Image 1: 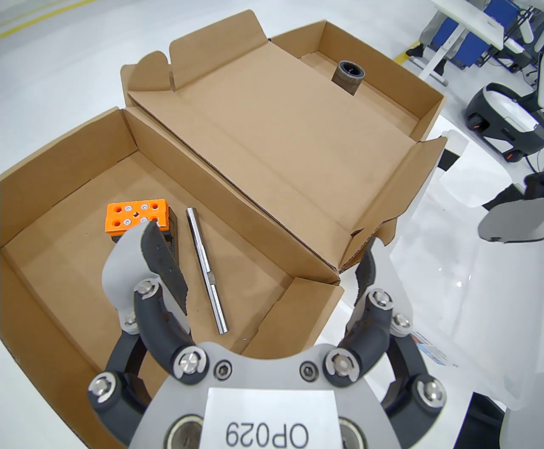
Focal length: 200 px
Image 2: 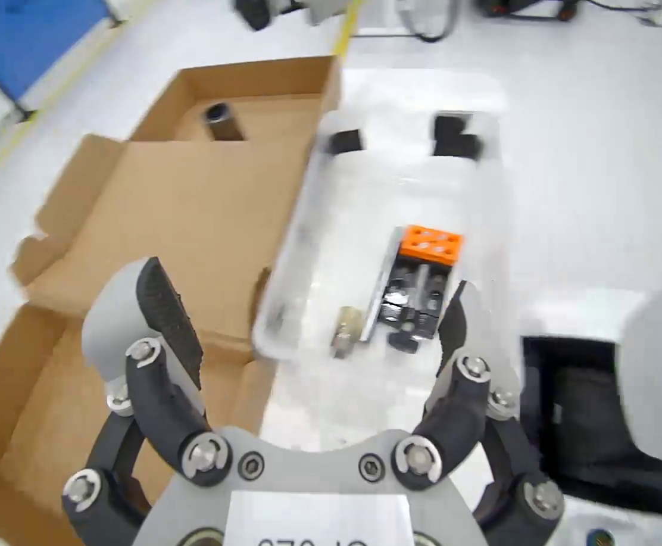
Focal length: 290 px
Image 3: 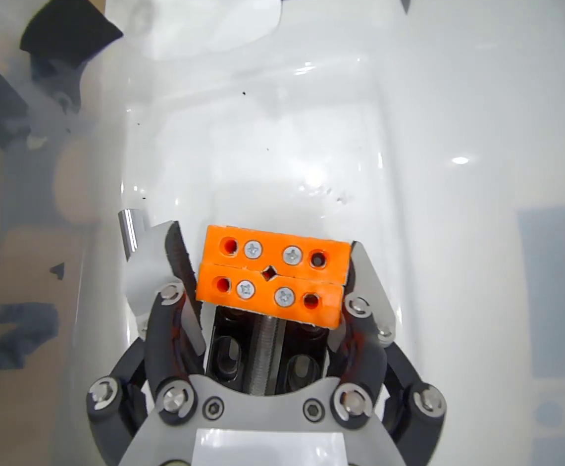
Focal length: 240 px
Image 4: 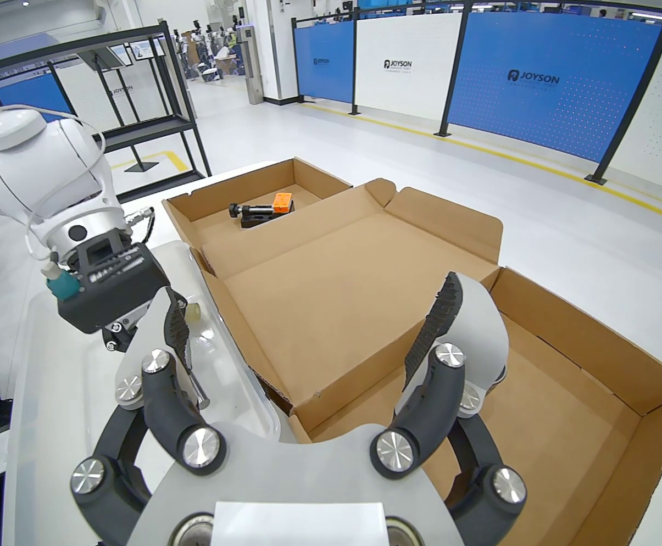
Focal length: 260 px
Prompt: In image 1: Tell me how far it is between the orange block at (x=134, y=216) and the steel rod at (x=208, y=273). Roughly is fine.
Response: 0.10 m.

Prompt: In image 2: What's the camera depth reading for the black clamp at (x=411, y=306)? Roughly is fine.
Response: 0.32 m.

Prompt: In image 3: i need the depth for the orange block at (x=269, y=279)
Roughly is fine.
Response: 0.09 m.

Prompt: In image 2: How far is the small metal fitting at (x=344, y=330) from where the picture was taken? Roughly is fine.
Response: 0.32 m.

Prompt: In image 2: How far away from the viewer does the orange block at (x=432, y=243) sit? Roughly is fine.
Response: 0.31 m.

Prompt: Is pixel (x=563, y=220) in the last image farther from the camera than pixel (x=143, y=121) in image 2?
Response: Yes.

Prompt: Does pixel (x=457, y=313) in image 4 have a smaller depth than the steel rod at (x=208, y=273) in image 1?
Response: Yes.

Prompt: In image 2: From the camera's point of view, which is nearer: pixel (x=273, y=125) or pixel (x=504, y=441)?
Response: Pixel (x=504, y=441).

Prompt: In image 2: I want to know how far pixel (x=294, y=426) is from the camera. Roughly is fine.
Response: 0.28 m.

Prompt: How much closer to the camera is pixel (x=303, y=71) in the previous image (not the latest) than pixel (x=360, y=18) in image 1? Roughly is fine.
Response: 2.14 m.

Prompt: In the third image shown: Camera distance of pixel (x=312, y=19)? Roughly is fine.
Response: 0.16 m.

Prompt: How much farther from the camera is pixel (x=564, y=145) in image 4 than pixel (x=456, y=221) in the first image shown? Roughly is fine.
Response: 1.91 m.

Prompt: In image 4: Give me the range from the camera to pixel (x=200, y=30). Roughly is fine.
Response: 4.07 m.

